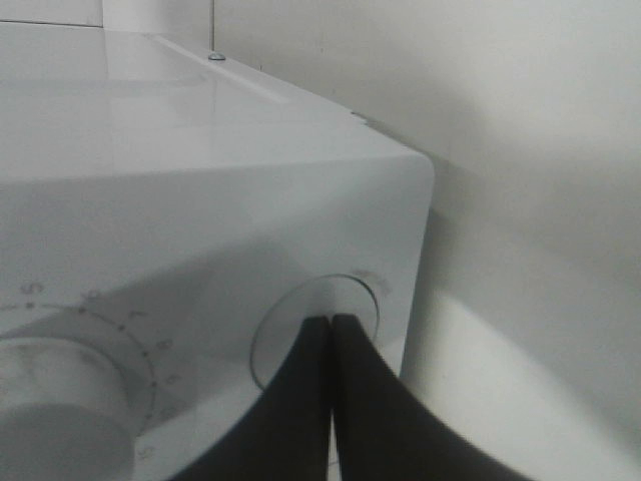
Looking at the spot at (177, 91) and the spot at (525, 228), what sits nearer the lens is the spot at (525, 228).
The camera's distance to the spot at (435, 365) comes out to 156 millimetres.
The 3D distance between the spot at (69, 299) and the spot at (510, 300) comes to 100 millimetres.
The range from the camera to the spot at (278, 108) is 146 millimetres.
